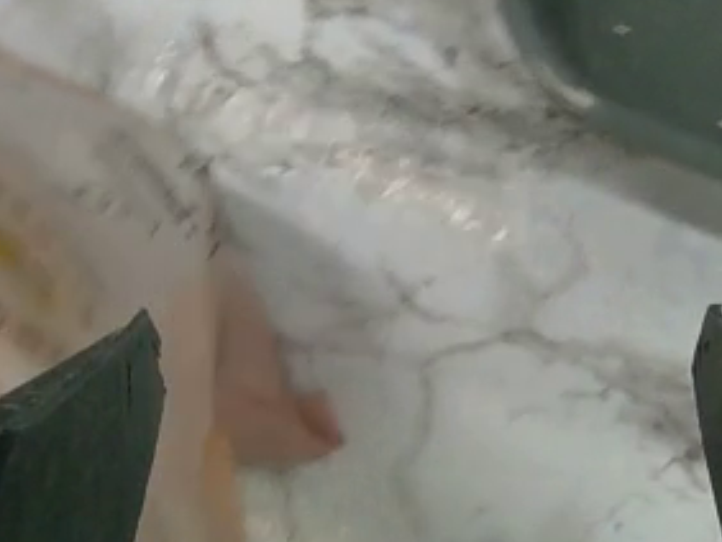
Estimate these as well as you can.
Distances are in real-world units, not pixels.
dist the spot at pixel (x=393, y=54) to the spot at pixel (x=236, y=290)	10 centimetres.
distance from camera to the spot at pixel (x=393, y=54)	36 centimetres.
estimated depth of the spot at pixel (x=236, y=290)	36 centimetres.
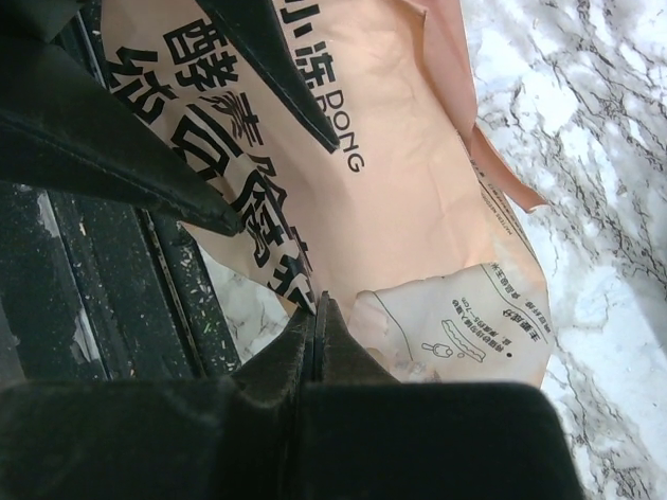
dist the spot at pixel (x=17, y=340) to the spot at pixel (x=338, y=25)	33 centimetres.
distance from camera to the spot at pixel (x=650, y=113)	26 centimetres.
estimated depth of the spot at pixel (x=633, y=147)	26 centimetres.
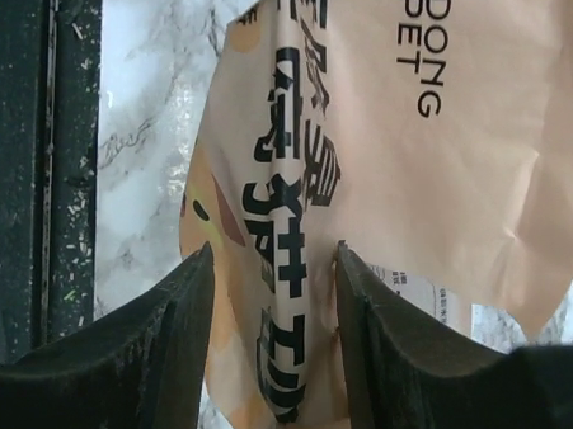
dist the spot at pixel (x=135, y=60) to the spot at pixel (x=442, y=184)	22 centimetres.
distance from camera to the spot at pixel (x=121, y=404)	7 centimetres.
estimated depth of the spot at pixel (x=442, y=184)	14 centimetres.
